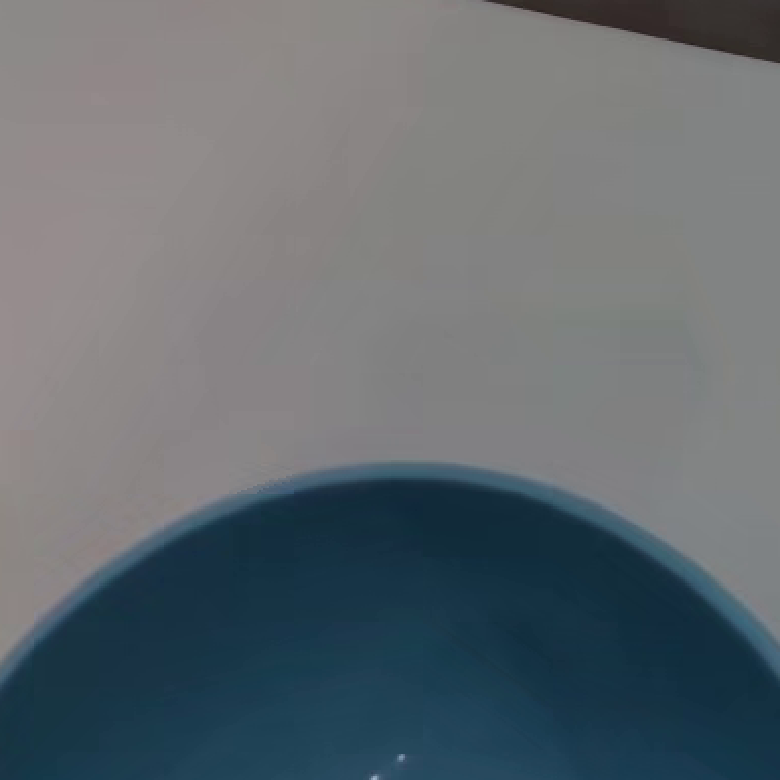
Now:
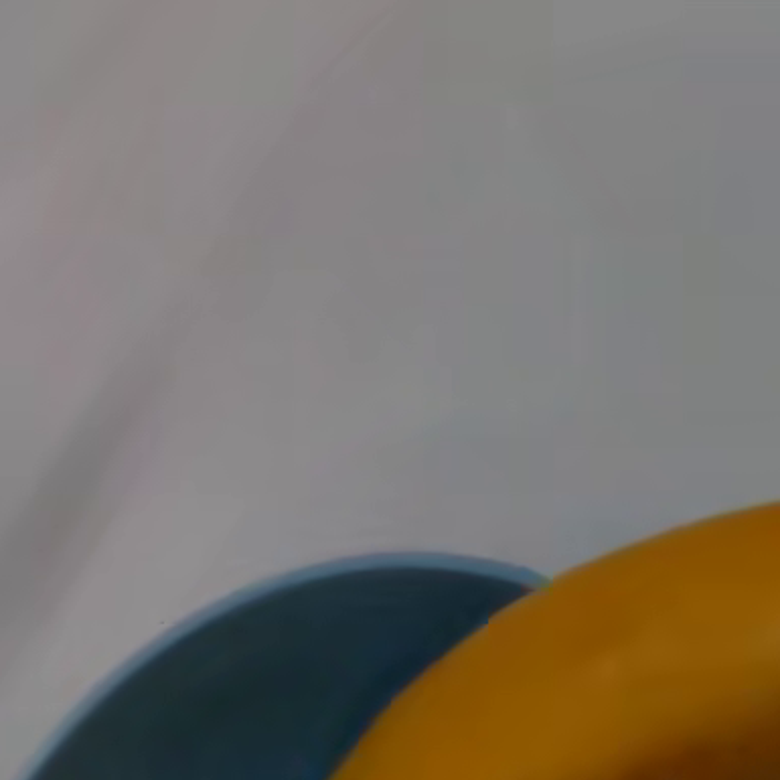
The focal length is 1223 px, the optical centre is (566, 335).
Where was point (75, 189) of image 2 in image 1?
out of view
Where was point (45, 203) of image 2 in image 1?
out of view
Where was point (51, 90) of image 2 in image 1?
out of view
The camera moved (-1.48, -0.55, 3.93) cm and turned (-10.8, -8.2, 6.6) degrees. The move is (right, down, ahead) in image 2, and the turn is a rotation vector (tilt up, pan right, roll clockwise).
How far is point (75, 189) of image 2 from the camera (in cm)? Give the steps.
Same point in image 1: out of view, so can't triangulate
Depth by eye ≈ 35.6 cm
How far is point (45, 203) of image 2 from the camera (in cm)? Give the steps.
Same point in image 1: out of view, so can't triangulate
Depth by eye ≈ 35.6 cm
